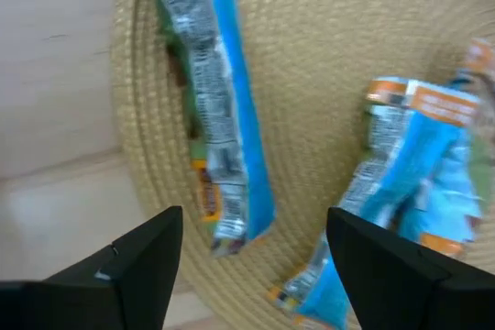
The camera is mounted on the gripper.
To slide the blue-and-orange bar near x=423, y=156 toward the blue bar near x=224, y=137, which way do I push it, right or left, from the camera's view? left
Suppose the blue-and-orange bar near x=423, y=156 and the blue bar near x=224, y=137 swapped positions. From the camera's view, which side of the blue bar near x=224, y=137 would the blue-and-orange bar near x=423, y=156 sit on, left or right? left
